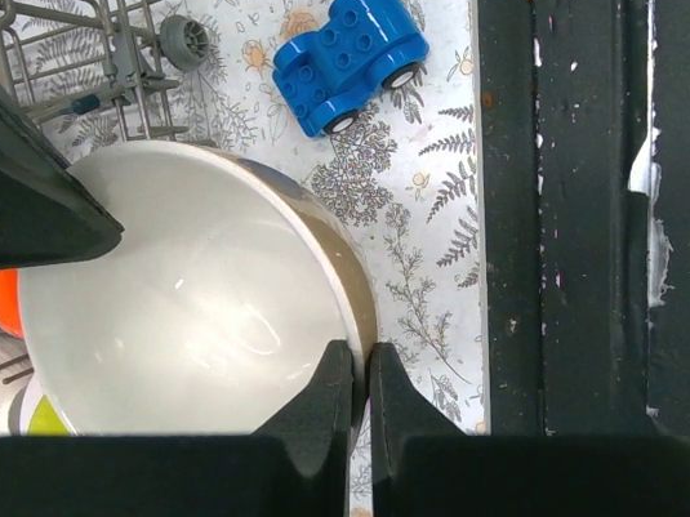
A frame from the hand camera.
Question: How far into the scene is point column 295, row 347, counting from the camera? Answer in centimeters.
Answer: About 19.2 cm

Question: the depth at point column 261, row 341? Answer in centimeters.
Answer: About 19.9 cm

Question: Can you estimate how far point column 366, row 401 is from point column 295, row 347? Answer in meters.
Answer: About 0.097 m

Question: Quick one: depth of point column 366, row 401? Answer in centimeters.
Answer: About 9.8 cm

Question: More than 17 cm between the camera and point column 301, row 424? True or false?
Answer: False

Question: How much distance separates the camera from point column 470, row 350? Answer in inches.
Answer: About 14.3 in

